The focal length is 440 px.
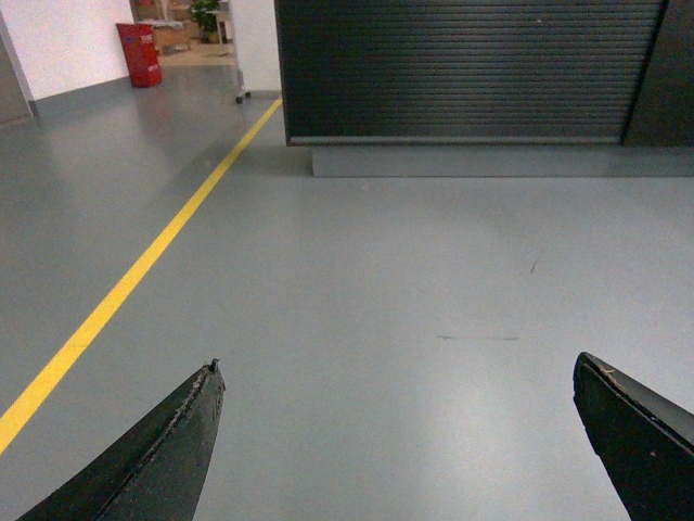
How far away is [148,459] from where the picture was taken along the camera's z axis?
2.79 inches

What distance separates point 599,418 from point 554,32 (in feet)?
5.813

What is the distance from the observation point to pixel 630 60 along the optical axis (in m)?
1.548

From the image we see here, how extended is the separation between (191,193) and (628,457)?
1776mm

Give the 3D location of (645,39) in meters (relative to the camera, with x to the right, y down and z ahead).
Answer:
(1.011, -0.804, 1.517)

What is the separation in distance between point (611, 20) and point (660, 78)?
0.293 meters

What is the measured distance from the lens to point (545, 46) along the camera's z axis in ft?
5.007

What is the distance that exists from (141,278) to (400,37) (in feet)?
3.817

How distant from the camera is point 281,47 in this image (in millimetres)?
1518

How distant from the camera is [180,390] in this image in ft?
0.292

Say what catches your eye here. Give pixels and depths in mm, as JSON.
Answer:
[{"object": "checkout", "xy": [467, 71], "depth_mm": 1565}]

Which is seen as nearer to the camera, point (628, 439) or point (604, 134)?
point (628, 439)

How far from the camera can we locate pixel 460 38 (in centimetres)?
151.4

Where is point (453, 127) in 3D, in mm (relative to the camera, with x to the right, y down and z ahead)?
(368, -540, 1661)

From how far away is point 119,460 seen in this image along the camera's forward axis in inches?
2.77

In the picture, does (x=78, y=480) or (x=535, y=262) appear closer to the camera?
(x=78, y=480)

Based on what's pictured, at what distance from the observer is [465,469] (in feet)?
2.294

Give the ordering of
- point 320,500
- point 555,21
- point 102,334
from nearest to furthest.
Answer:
point 320,500 < point 102,334 < point 555,21
